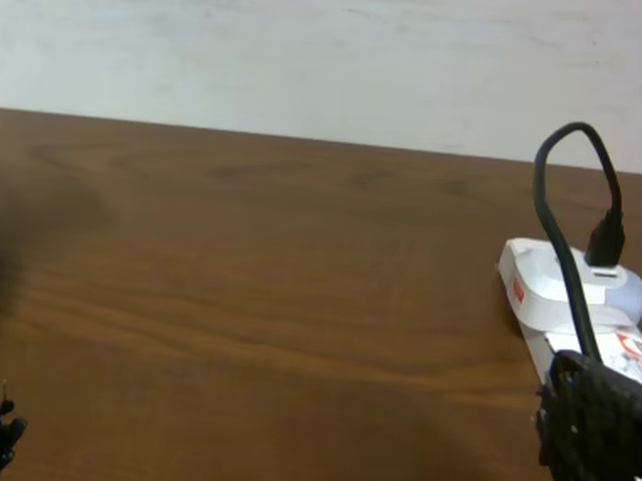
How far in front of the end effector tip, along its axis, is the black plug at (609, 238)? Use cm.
~22 cm.
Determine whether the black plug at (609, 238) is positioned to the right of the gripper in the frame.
Yep.
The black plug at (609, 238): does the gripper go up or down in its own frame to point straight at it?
Down.
